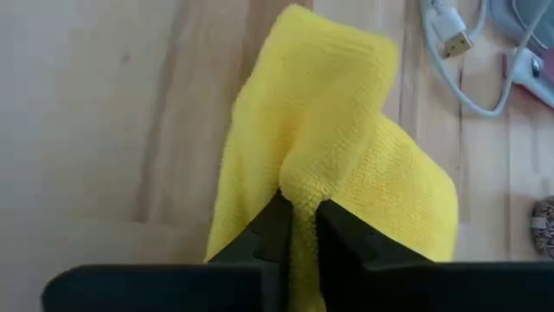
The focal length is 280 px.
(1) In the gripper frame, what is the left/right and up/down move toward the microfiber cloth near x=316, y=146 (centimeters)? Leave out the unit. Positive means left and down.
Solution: -0.3, -2.6
